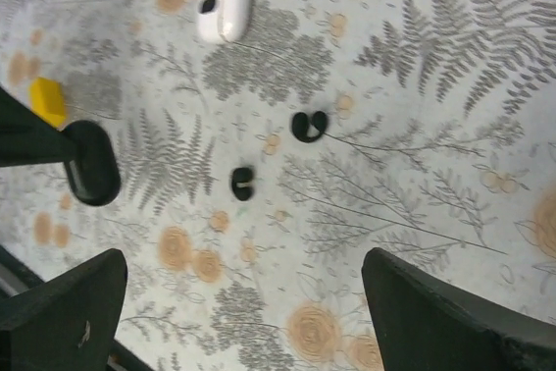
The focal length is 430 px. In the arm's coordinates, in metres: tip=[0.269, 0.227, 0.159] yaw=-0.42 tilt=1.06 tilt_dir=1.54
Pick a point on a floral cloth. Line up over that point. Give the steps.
Floral cloth: at (463, 64)
Where the gripper would land: (382, 246)
Error right in the image ≈ 0.053 m
Error up in the image ≈ 0.110 m
Image right, in the arm's axes = (cos(yaw), sin(yaw)) = (cos(-0.42), sin(-0.42)) = (0.913, -0.408)
Image up, in the arm's axes = (-sin(yaw), cos(yaw)) = (0.408, 0.913)
Move = error right × image right + error up × image up = 0.053 × (0.913, -0.408) + 0.110 × (0.408, 0.913) = (0.093, 0.079) m
New position = tip + move = (0.269, 0.227) + (0.093, 0.079) = (0.362, 0.306) m
Distance to move = √(0.093² + 0.079²) = 0.122 m
Lined up before moving (within 0.02 m)? 0.122 ≥ 0.02, so no
